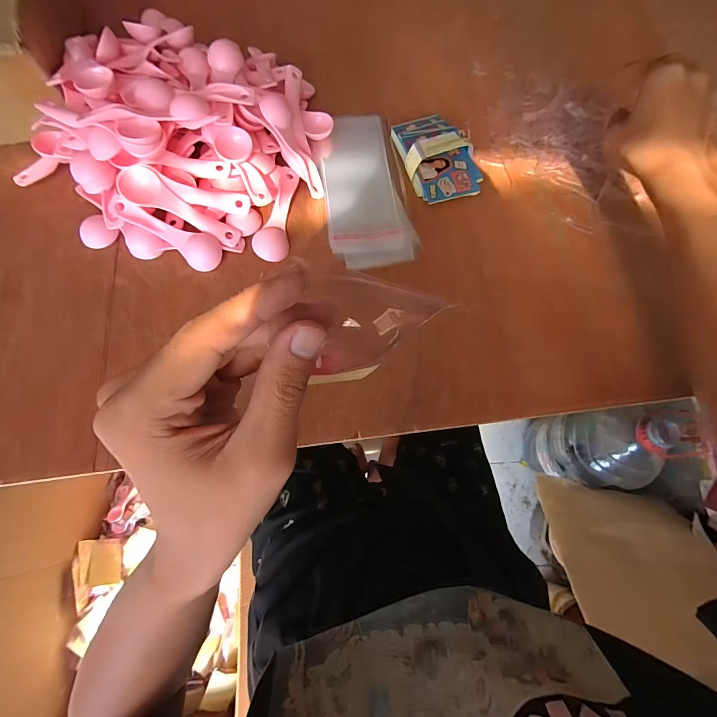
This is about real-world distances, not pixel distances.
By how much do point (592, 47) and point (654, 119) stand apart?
1.003ft

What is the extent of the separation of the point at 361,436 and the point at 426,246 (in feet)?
0.68

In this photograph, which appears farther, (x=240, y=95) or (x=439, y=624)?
(x=240, y=95)

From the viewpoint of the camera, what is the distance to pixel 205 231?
0.36 meters

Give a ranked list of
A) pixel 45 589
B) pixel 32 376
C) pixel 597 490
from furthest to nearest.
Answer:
pixel 597 490 > pixel 45 589 > pixel 32 376

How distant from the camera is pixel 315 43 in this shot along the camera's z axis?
1.627 ft

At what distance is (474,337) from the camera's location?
0.34 m

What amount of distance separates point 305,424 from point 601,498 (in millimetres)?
952

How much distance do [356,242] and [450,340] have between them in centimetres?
14.0

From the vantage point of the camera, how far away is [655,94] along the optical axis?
0.31 meters

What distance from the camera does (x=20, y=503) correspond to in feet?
2.31

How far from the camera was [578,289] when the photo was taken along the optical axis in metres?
0.36

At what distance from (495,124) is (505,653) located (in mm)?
539

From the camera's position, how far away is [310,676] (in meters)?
0.30

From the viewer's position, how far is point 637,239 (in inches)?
15.21

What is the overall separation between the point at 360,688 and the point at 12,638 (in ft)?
2.66

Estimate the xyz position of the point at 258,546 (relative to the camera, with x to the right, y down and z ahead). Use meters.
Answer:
(-0.142, 0.268, 0.515)

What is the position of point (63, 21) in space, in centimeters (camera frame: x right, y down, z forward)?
(-34.0, -38.8, 41.7)

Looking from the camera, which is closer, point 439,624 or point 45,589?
point 439,624

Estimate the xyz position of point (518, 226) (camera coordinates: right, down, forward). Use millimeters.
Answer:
(173, -143, 391)

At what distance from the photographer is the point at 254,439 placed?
5.30 inches

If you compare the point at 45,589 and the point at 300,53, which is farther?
the point at 45,589

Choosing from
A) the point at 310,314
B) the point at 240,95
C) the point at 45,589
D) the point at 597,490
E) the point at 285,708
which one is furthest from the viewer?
the point at 597,490
